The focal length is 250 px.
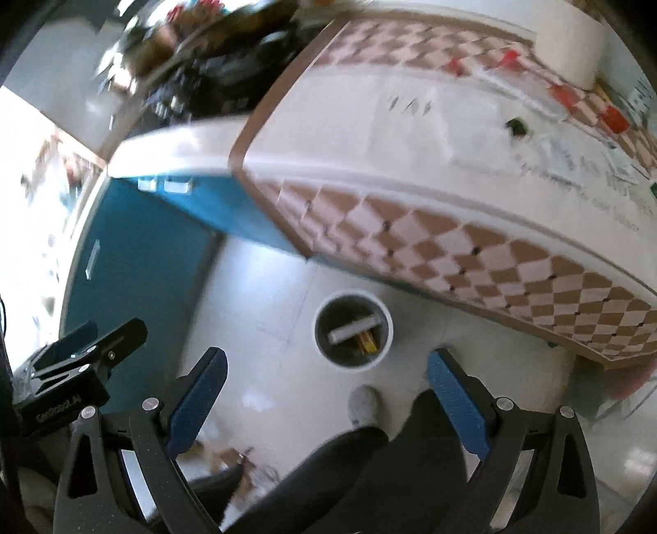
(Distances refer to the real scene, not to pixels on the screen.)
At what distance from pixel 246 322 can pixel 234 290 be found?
187 mm

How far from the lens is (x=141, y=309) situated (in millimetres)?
932

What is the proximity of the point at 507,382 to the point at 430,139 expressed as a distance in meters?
0.987

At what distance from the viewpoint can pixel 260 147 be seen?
0.283 metres

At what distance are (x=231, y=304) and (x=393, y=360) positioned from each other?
0.839 metres

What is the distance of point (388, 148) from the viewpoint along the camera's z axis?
22.9 centimetres

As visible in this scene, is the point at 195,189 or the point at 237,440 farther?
the point at 237,440

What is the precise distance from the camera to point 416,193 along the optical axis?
8.58 inches

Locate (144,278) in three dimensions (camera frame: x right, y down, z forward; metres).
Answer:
(-0.807, -0.004, 0.910)

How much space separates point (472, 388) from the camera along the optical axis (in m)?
0.076

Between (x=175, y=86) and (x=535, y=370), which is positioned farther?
(x=535, y=370)

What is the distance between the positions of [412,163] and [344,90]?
0.164 m

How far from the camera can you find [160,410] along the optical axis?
2.46 inches

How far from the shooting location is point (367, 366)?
0.730m

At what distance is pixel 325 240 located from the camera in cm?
44.6

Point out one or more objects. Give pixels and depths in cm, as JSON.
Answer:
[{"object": "yellow wrapper", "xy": [368, 344], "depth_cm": 91.6}, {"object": "white box", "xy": [354, 326], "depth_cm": 87.8}, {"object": "grey slipper", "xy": [362, 403], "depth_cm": 89.1}]

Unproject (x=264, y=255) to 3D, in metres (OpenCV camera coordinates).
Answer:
(-0.313, -0.123, 1.252)

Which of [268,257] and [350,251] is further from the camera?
[268,257]
